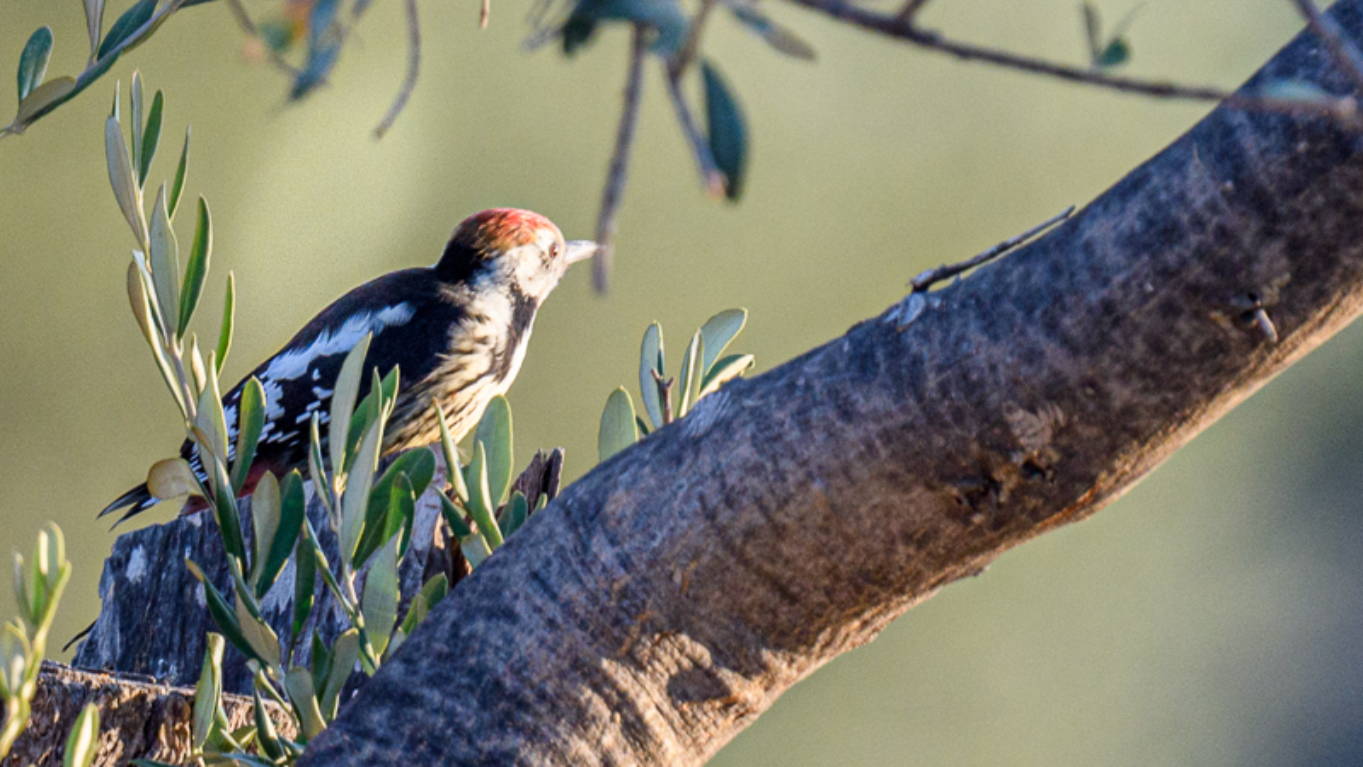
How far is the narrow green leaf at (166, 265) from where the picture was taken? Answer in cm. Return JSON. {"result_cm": 54.9}
